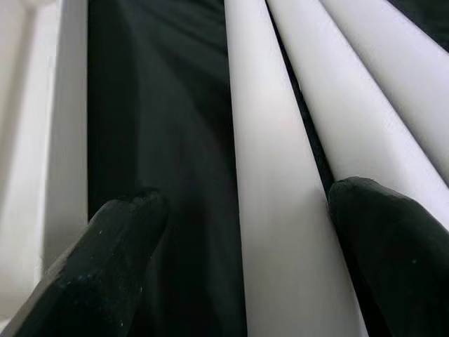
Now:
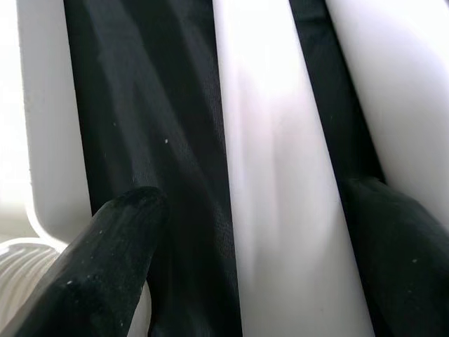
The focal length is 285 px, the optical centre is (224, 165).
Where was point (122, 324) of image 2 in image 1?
on the gripper
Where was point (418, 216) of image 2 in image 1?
on the gripper
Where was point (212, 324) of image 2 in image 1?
out of view
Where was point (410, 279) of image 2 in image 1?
on the gripper
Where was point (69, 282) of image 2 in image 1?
on the gripper
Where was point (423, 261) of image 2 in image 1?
on the gripper
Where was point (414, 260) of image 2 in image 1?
on the gripper
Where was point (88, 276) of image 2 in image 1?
on the gripper
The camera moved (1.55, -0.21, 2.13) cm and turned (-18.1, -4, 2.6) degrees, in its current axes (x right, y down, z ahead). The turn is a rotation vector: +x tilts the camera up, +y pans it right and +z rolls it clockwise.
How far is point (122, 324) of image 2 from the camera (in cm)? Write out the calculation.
In image 1: it moves with the camera, so can't triangulate
Estimated depth ≈ 6.5 cm
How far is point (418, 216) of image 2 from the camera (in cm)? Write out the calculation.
In image 1: it moves with the camera, so can't triangulate
Estimated depth ≈ 6.8 cm
